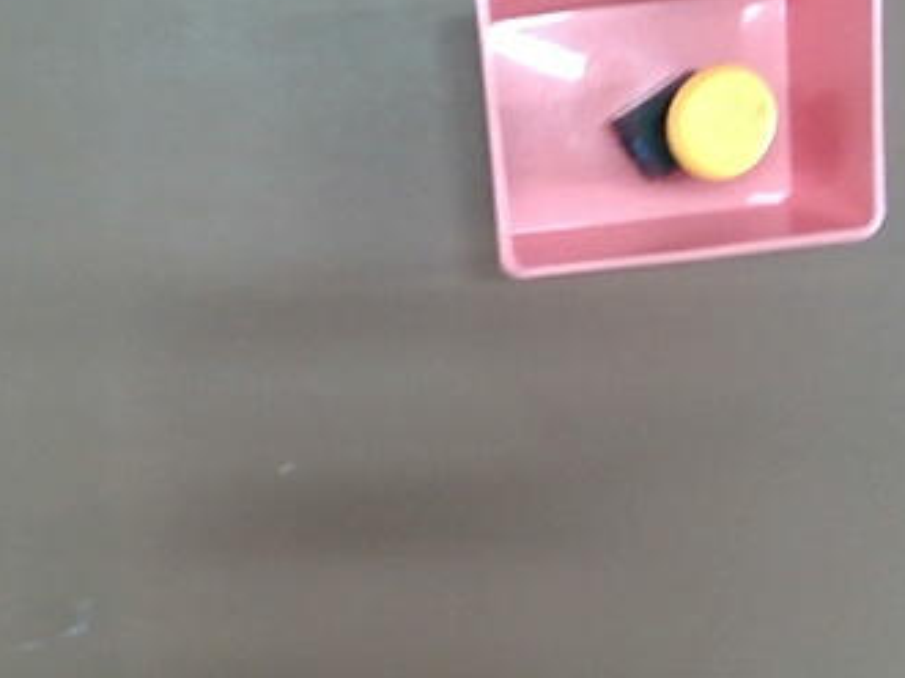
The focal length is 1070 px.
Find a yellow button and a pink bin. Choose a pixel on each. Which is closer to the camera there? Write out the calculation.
Yellow button: at (722, 116), depth ≈ 37.2 cm
Pink bin: at (582, 34), depth ≈ 44.0 cm
Comparison: 37.2 < 44.0
Answer: yellow button
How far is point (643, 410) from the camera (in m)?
0.483
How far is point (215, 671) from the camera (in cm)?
51.2
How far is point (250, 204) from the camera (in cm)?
45.7
